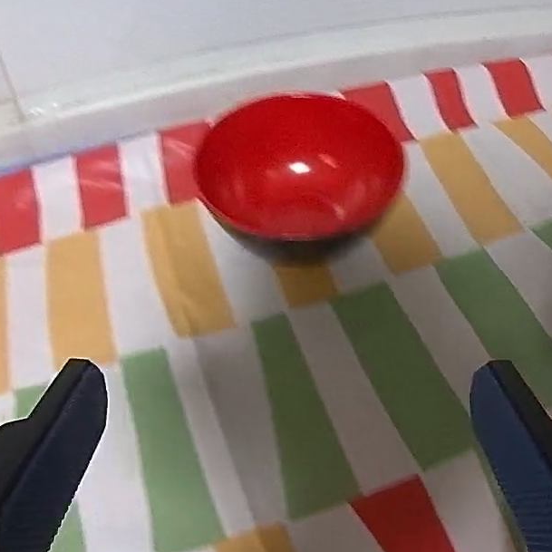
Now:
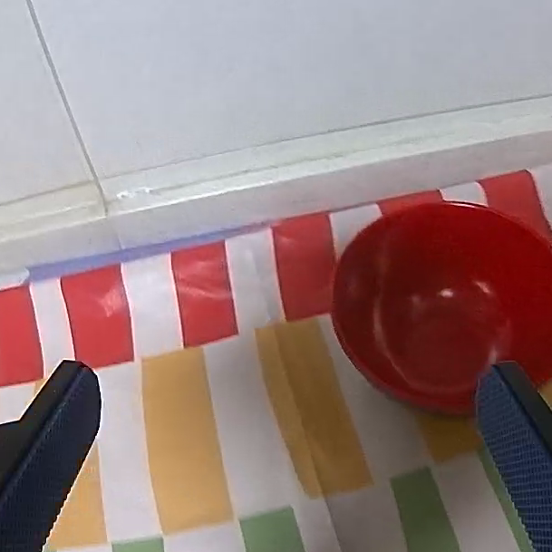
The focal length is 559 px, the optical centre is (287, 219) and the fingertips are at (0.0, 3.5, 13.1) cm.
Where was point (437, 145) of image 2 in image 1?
[302, 61]
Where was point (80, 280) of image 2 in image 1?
out of view
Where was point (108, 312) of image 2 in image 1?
[22, 208]
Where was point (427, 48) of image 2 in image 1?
out of view
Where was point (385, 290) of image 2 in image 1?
[243, 165]
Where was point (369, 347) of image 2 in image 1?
[230, 210]
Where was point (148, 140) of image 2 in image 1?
[58, 62]
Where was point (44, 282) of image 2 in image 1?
out of view
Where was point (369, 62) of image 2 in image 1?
out of view
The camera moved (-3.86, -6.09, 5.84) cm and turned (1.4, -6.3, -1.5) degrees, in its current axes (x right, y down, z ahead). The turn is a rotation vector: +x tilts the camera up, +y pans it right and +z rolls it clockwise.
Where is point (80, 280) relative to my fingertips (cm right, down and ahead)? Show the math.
Match in image 1: out of view, so can't triangulate
Estimated depth: about 33.8 cm
Right of the camera: about -13.3 cm
Down from the camera: about 3.9 cm
Offset = (right, down, depth) - fingertips = (-13.3, 3.9, 33.8) - (0.0, 3.5, 13.1) = (-13.3, 0.4, 20.7) cm
Is that point where the fingertips would close? no
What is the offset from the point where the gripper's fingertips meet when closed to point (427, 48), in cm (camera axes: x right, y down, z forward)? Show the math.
Match in image 1: out of view, so can't triangulate
Estimated depth: about 31.8 cm
Right of the camera: about 8.4 cm
Down from the camera: about -10.3 cm
Offset = (right, down, depth) - fingertips = (8.4, -10.3, 31.8) - (0.0, 3.5, 13.1) = (8.4, -13.8, 18.7) cm
Is that point where the fingertips would close? no
